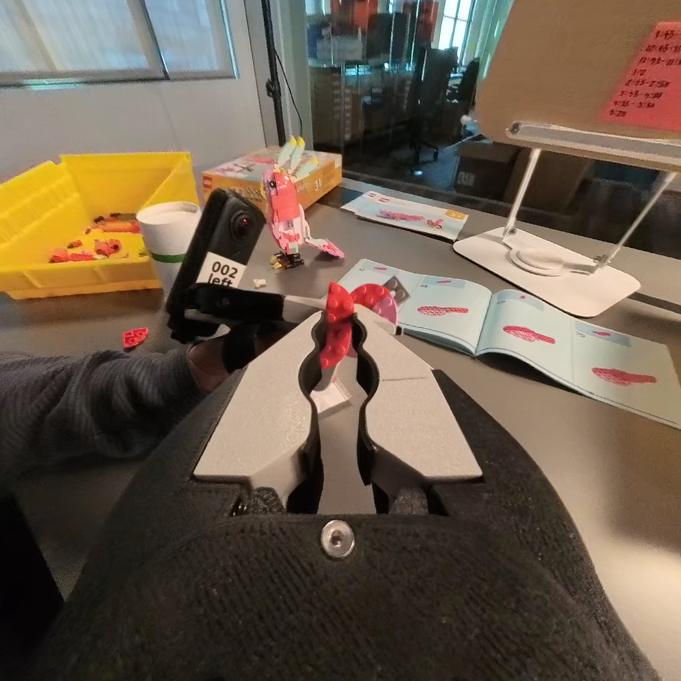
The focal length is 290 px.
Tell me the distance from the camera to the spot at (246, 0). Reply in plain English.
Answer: Estimated at 258.0 cm.
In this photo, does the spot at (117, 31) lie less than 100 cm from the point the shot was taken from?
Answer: no
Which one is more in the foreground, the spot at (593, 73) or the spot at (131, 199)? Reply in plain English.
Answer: The spot at (593, 73), by the look of it.
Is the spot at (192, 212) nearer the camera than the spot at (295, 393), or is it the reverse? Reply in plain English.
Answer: The spot at (295, 393) is closest.
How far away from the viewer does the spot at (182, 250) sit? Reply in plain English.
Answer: Somewhere near 30.7 cm.
